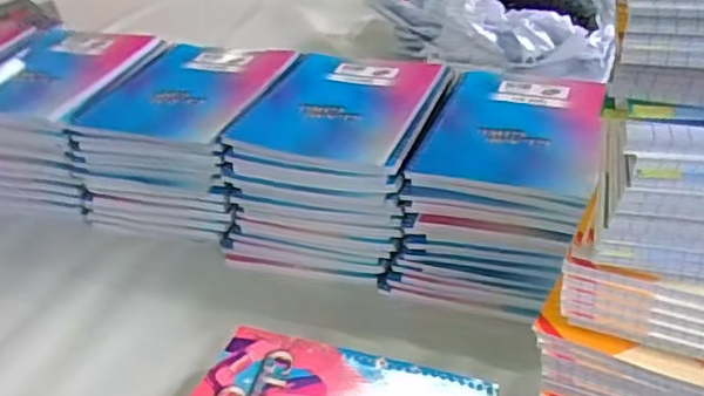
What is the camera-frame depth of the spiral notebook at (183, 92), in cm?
73.5
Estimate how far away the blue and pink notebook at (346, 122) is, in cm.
67.4
